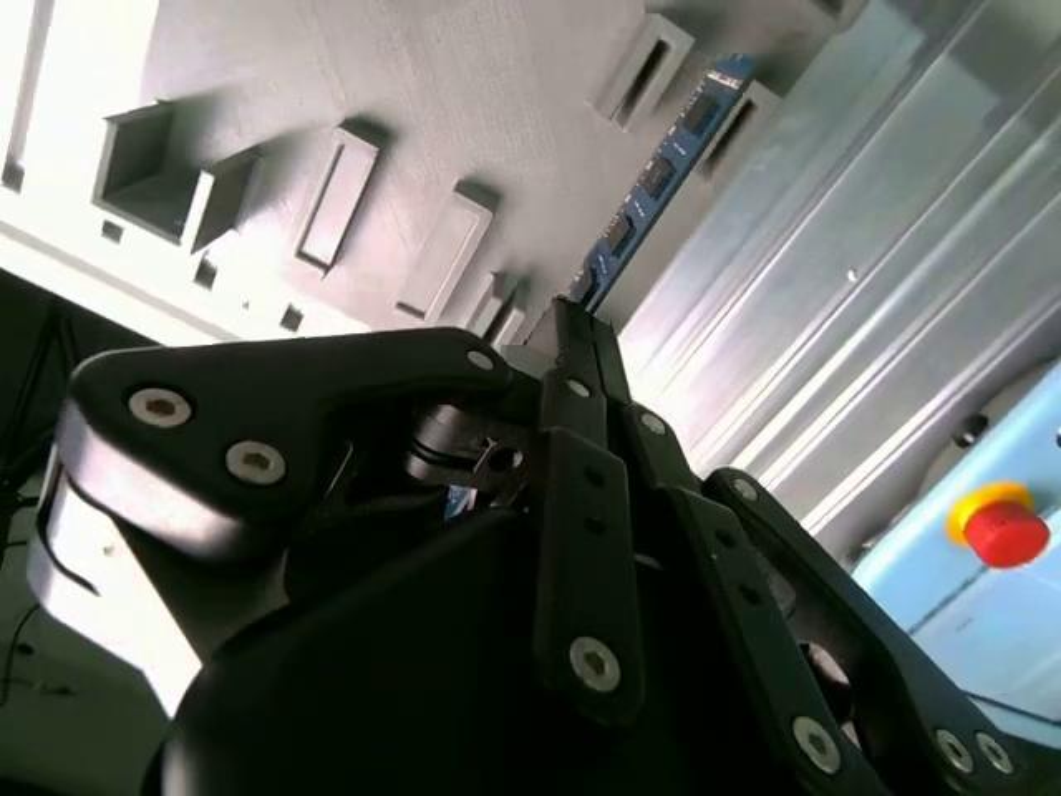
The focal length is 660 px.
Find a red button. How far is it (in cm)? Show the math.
Pixel: (1007, 534)
Edge pixels: (982, 509), (1032, 560)
Span in the image = sqrt((1032 - 982)**2 + (560 - 509)**2) = 71 px
Physical span ~ 2.9 cm
Depth = focal length * physical span / span in the image = 660 * 2.9 / 71 = 27.0 cm
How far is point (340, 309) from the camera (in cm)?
28.1
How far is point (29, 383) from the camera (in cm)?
112.5
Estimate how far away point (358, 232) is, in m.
0.263
